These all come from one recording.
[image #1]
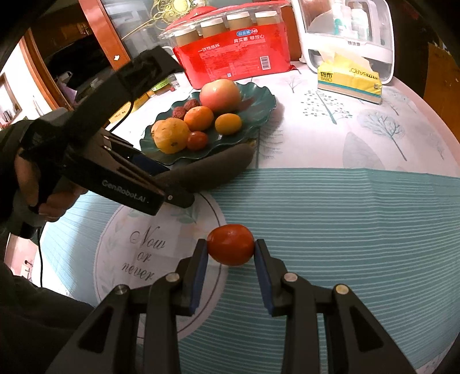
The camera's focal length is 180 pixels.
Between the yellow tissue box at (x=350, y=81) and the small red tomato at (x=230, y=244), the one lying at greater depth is the yellow tissue box.
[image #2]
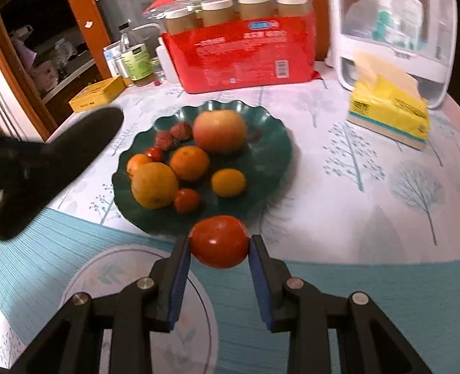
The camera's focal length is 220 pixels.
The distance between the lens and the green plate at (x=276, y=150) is 26.5 cm.
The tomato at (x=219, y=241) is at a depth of 11.1 cm.
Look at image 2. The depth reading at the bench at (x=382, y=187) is 22.2 cm.
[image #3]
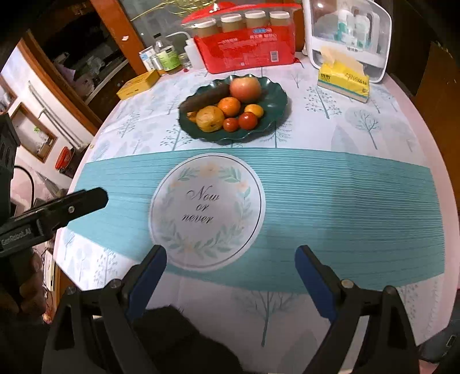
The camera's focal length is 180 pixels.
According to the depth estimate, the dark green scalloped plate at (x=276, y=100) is 32.3 cm from the camera.
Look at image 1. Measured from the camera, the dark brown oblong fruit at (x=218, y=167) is 17.8 cm away.
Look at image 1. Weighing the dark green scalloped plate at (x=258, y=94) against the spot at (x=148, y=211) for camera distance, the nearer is the spot at (x=148, y=211).
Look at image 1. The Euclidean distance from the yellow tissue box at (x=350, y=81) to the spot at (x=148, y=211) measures 37.4 cm.
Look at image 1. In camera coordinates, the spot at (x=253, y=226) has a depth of 15.8 cm.
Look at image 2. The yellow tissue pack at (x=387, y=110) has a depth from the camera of 24.4 cm.
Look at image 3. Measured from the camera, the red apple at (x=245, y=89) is 30.5 cm away.
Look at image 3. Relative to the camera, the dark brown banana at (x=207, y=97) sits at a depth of 30.3 cm.
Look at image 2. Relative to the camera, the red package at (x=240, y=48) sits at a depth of 34.5 cm.
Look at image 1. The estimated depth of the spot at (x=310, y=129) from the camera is 21.1 cm.
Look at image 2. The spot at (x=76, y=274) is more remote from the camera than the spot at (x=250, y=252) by 10.7 cm.
